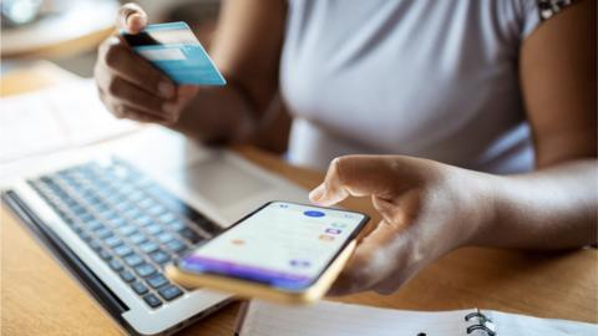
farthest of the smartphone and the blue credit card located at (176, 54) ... The blue credit card.
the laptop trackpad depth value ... 807 mm.
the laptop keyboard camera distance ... 721 mm.
